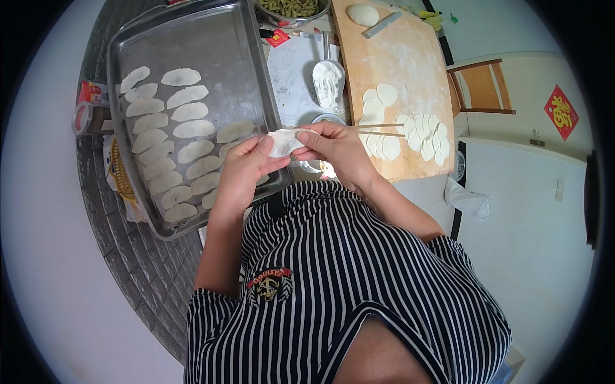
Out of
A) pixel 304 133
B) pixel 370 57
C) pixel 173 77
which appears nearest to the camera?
pixel 304 133

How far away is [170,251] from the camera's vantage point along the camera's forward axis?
76.6cm

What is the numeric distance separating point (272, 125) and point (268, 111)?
0.042 metres

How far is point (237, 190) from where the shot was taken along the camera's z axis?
28.3 centimetres

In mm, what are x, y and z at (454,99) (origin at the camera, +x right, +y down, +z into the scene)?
(1193, -764, 1011)

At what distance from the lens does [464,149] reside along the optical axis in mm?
1635

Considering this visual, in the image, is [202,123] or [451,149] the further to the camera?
[451,149]

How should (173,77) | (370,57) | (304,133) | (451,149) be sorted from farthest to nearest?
(451,149)
(370,57)
(173,77)
(304,133)

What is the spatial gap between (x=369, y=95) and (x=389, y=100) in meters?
0.081

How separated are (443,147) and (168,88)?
974mm

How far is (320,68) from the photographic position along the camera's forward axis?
1.569 feet

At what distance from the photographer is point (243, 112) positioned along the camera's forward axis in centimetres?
45.9

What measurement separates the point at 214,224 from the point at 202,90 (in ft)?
1.115

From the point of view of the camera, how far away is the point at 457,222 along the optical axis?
195.9 cm

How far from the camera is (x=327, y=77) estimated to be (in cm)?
50.8

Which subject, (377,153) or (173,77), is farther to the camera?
(377,153)

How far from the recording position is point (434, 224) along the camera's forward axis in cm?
30.7

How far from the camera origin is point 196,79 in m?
0.370

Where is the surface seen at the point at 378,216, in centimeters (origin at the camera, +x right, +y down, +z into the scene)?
(13.7, 3.1, 31.9)

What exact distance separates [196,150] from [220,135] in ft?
0.229

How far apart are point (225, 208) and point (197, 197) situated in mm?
241

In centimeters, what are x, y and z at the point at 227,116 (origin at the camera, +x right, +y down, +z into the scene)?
(-18.2, -20.8, 44.5)

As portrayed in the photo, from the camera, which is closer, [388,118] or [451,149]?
[388,118]
